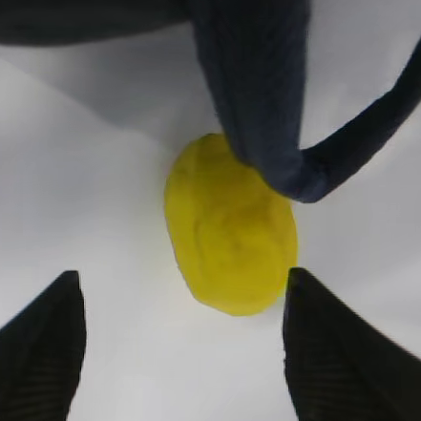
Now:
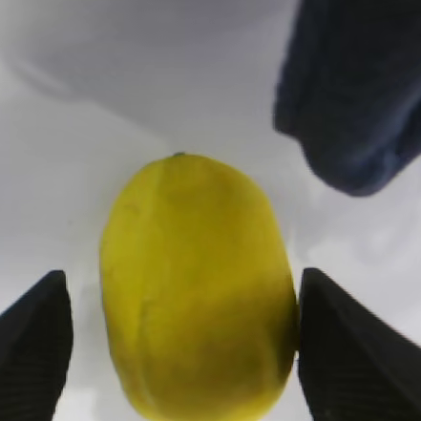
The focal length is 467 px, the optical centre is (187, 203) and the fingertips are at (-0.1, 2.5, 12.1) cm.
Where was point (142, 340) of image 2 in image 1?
[196, 244]
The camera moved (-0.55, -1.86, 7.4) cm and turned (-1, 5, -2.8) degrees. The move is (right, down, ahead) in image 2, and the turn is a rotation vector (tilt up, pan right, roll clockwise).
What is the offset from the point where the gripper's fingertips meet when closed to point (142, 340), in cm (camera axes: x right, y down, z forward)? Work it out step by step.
In image 1: (196, 244)
Lens distortion: small
Without the rotation = (196, 244) rotated by (1, -5, 2.8) degrees = (153, 235)
Parallax in y = 235 - 340 = -105 px
Pixels from centre = 235 - 203 = 32 px
Depth = (focal length * move down - pixels from centre * move ahead) / parallax = (467 * (-1.86) - 32 * 7.4) / (-105) = (-868.62 - 236.8) / (-105) = -1105.42 / (-105) = 10.5 cm
Right of the camera = (x - centre x) * depth / focal length = (142 - 187) * 10.5 / 467 = -1.0 cm
Down from the camera = (y - centre y) * depth / focal length = (340 - 203) * 10.5 / 467 = 3.1 cm
From the fingertips = (right, down, depth) - fingertips = (-1.0, 3.1, 10.5) - (-0.1, 2.5, 12.1) = (-0.9, 0.6, -1.6) cm
Between the fingers? yes
